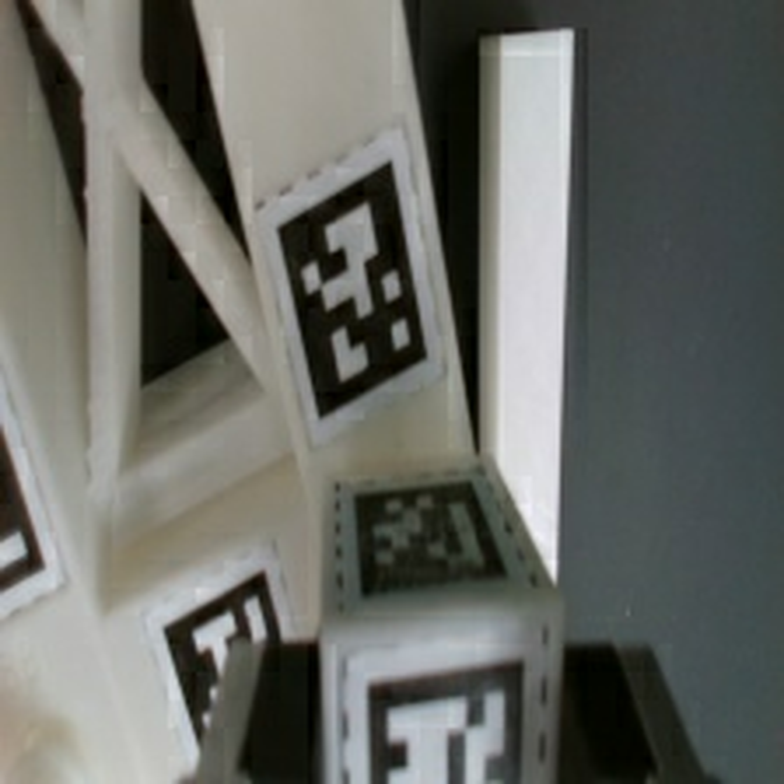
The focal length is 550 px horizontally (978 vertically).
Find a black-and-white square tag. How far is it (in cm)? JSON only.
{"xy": [344, 246], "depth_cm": 9.3}
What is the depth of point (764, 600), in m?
0.230
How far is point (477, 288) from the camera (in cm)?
19.8
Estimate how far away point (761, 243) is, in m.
0.202
